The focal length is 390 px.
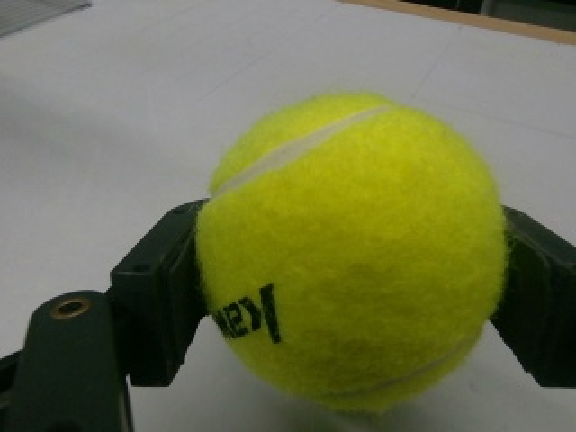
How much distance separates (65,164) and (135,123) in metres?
0.046

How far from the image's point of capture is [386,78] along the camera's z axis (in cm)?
27.1

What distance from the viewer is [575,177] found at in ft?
0.637

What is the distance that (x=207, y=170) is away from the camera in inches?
7.97

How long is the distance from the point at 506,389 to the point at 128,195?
0.174 metres

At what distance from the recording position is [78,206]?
18.6cm

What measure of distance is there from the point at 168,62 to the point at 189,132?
9.8 cm

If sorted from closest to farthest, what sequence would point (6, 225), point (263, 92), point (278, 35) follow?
point (6, 225) → point (263, 92) → point (278, 35)

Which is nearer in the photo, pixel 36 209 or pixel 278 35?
pixel 36 209

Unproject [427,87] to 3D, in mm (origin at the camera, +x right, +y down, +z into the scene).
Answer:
(95, -88, 261)

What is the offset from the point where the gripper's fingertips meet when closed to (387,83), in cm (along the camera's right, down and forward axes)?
(5.4, -10.0, 15.3)

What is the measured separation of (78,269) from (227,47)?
216mm

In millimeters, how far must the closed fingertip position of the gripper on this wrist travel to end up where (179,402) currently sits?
70

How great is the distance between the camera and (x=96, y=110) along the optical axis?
0.244 meters

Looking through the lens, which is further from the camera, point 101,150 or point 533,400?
point 101,150

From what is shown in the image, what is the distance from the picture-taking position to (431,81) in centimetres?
26.6

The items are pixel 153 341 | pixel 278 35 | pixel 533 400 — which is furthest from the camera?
pixel 278 35

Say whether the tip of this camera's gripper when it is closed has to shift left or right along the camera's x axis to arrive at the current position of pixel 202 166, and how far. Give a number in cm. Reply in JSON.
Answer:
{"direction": "left", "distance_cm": 5.9}

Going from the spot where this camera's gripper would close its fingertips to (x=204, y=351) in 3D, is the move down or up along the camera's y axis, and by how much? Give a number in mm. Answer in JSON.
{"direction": "down", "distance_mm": 37}

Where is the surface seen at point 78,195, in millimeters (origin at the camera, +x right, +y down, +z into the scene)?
(-99, -10, 190)

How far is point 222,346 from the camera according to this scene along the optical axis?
134 millimetres

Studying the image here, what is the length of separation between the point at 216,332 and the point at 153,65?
8.78 inches

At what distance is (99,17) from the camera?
1.167 ft

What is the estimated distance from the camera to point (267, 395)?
0.122 meters

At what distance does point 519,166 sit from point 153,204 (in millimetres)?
187

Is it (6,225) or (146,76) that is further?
(146,76)

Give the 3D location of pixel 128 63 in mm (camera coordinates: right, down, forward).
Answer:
(-116, -111, 290)
